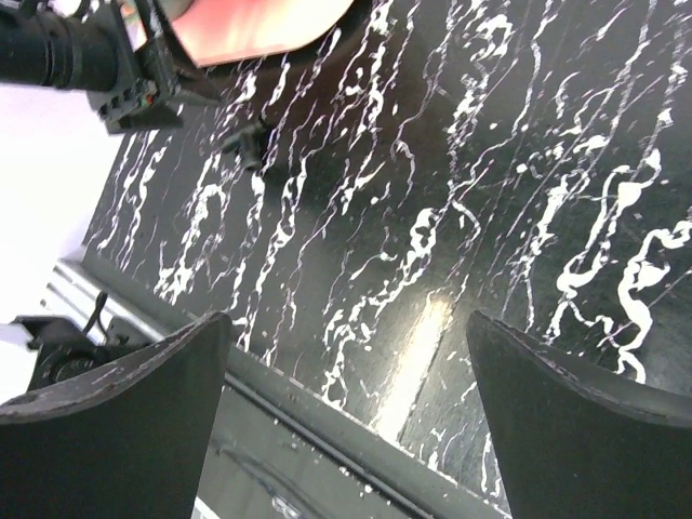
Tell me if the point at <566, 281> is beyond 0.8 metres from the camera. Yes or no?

No

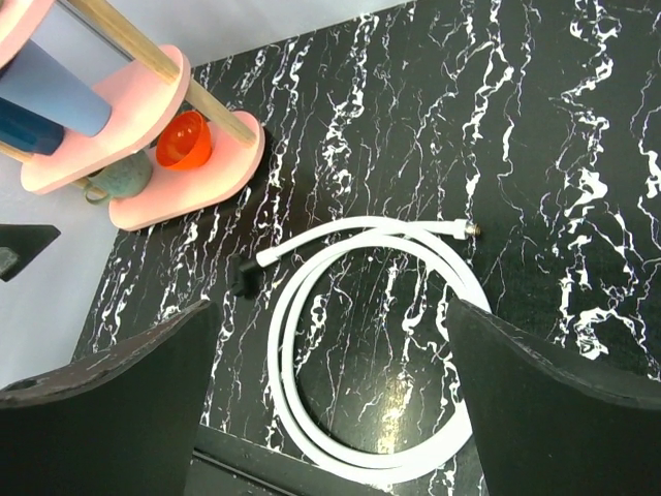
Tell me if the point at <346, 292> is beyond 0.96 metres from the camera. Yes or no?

No

